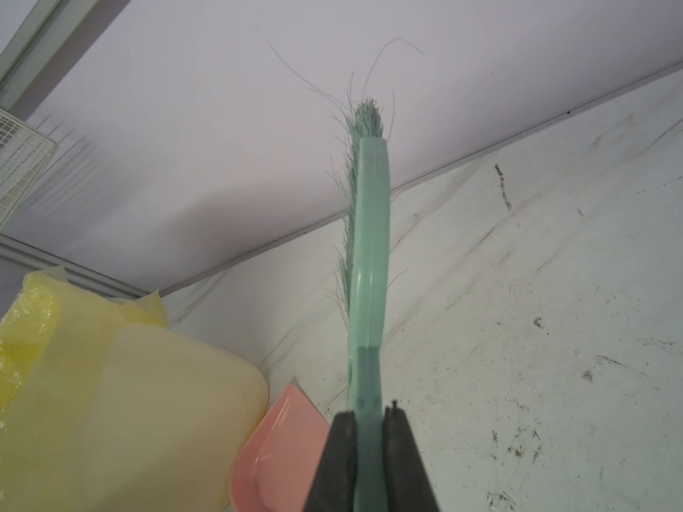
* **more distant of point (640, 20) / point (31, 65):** point (31, 65)
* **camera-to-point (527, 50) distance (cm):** 35
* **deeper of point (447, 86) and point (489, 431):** point (447, 86)
